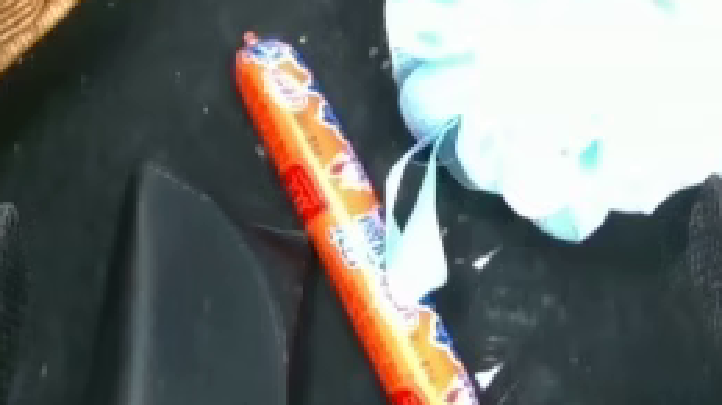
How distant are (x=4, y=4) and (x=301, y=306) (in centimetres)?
14.8

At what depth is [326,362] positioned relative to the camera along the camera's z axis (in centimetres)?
32.0

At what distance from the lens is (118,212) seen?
1.055 ft

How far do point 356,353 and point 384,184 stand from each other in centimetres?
6.9

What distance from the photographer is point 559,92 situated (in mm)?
300

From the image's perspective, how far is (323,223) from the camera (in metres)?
0.321

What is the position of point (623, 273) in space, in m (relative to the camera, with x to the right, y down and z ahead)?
(0.103, 0.029, 0.365)

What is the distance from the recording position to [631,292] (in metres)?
0.362

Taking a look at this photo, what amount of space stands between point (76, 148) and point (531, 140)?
0.164 meters

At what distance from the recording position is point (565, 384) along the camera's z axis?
0.339 meters

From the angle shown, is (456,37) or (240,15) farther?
(240,15)

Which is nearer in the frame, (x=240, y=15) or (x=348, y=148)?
(x=348, y=148)

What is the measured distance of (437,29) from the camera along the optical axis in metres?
0.313

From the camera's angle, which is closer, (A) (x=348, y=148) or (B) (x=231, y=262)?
(B) (x=231, y=262)

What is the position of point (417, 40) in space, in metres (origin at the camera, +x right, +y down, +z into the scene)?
(0.019, -0.056, 0.317)

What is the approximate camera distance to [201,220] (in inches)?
11.39

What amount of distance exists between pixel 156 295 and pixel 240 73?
105 mm
